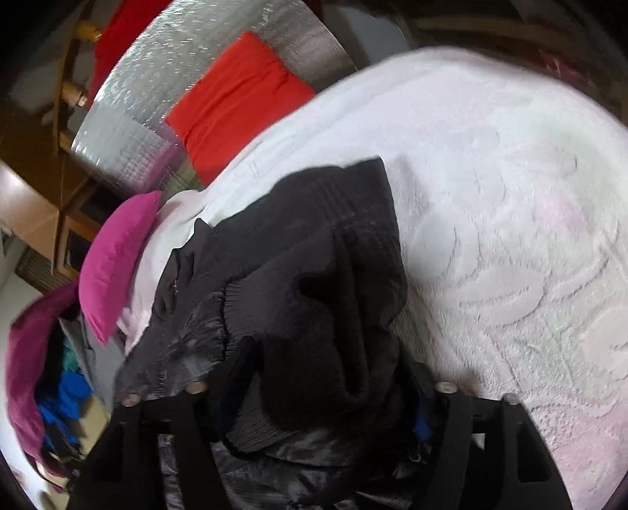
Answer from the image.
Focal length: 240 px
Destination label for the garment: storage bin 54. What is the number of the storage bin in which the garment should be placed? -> The garment should be placed in storage bin 54.
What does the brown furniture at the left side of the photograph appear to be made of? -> Wood
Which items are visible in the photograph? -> The photograph shows a dark garment, a white patterned bed cover, a red cushion, a pink cushion, a shiny silver surface, brown furniture and part of a black gripper.
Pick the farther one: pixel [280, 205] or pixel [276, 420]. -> pixel [280, 205]
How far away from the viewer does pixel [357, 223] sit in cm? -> 12.2
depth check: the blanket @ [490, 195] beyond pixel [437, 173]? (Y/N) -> N
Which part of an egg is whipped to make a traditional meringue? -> The egg white
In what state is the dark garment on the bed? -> Crumpled and bunched up
